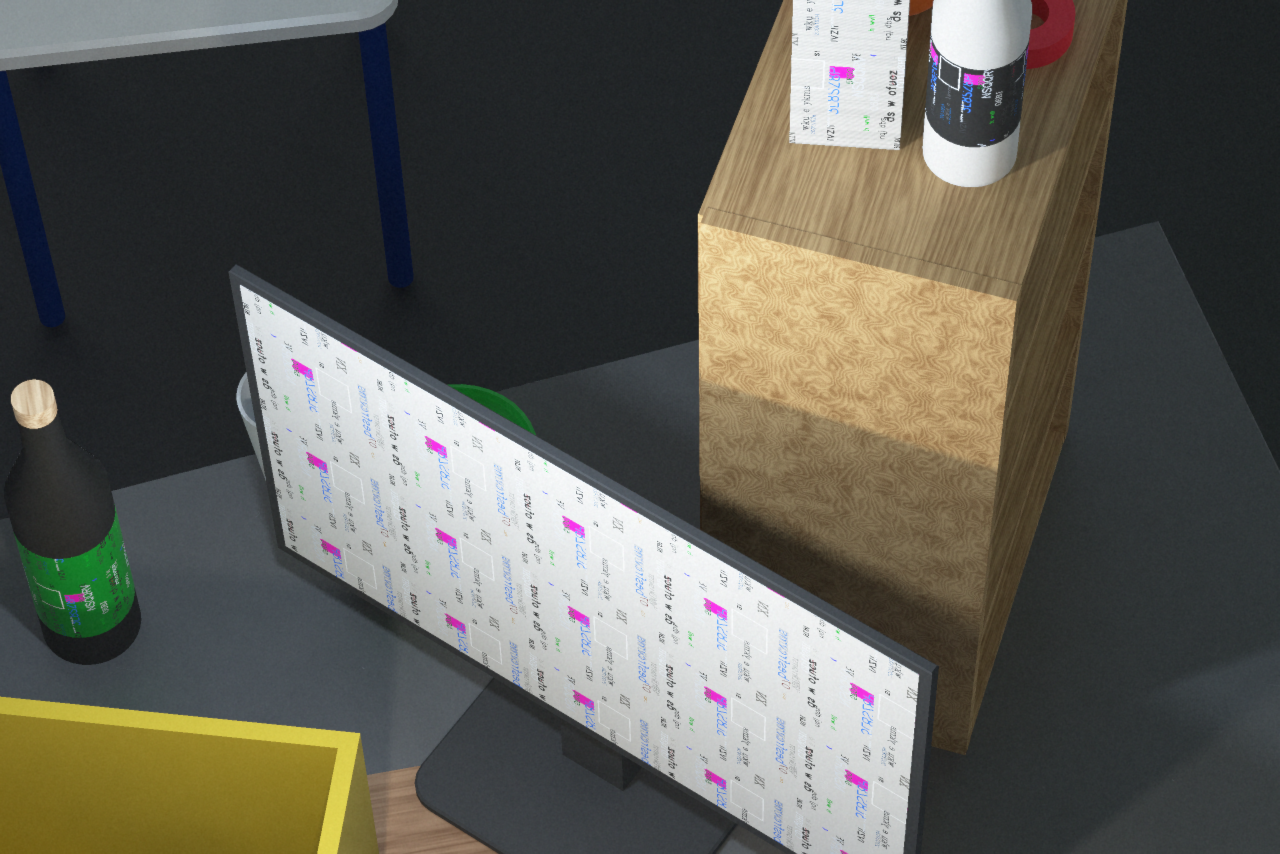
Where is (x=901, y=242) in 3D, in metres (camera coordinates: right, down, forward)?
(0.164, -0.115, 2.331)

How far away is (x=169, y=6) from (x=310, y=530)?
1.104 metres

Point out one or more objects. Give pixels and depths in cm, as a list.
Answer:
- monitor [580,622]: 256.1 cm

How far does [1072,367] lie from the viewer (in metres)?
2.846

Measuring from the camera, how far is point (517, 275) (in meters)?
4.065

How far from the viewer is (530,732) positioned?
109.36 inches

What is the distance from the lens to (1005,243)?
232.9 cm

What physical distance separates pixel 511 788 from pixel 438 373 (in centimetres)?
128.9

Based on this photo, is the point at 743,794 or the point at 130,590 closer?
the point at 743,794

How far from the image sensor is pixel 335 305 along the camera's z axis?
404.7 centimetres

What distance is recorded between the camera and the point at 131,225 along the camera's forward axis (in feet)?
13.495

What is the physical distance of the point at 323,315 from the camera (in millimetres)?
2477

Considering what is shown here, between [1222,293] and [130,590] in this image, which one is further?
[1222,293]

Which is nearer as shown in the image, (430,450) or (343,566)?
(430,450)

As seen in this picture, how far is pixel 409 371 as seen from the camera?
245.0 cm

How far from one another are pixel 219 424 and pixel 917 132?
170.8cm

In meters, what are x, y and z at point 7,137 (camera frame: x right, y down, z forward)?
(-0.640, -0.293, 3.768)

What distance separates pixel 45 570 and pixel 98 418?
4.126ft
